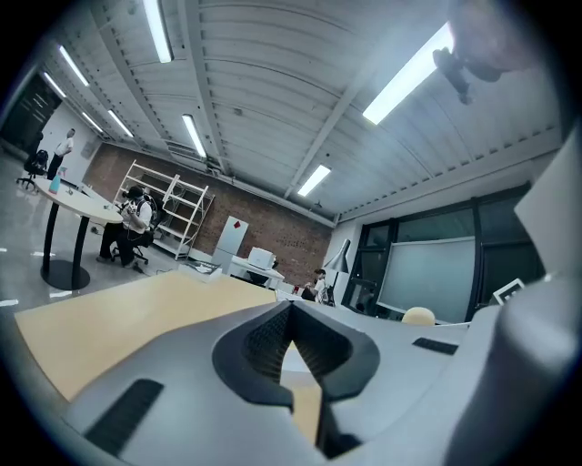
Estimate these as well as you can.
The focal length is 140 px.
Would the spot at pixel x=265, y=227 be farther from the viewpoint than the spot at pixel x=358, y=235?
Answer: yes
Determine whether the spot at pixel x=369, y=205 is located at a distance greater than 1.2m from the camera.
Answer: yes
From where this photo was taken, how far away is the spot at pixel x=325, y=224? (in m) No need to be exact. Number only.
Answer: 4.6
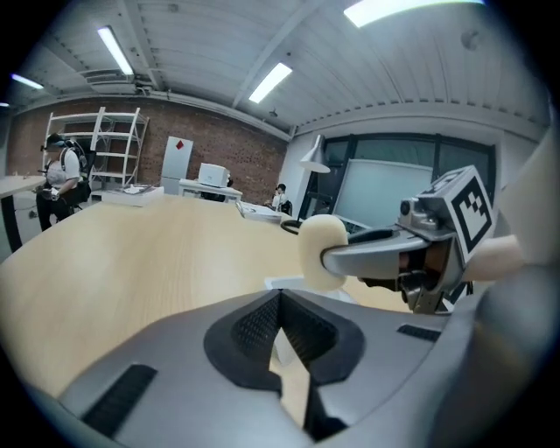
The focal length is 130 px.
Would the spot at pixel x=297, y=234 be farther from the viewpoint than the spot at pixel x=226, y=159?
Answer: no
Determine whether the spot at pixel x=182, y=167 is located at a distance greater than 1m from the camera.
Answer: yes
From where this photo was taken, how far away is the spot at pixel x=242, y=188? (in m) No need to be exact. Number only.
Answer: 3.8
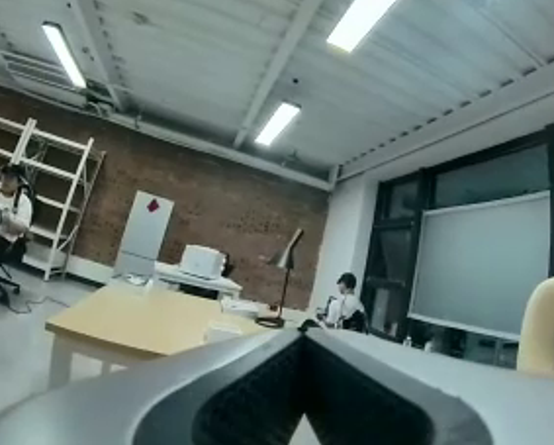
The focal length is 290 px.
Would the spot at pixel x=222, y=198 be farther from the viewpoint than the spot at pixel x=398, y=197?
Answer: yes
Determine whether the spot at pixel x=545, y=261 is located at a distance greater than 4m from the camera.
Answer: no
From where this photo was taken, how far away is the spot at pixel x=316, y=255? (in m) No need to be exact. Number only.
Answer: 5.3
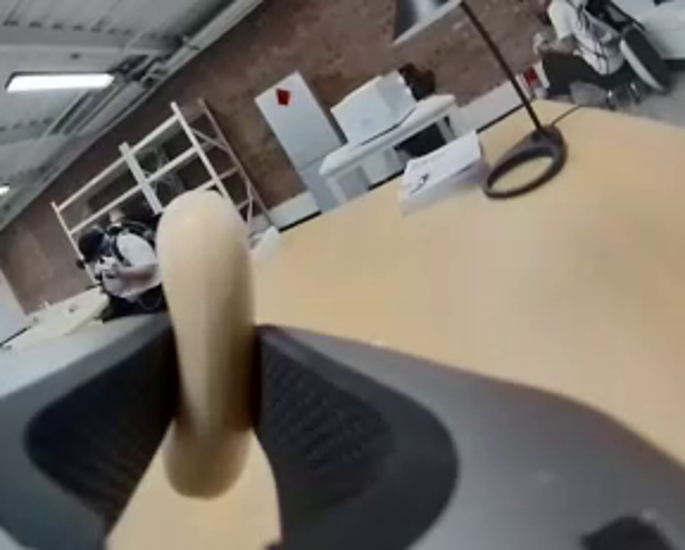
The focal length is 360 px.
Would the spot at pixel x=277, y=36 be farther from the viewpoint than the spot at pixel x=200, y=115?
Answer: no
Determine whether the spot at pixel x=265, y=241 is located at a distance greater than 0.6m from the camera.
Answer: yes
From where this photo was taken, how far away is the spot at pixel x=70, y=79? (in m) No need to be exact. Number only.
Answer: 2.3
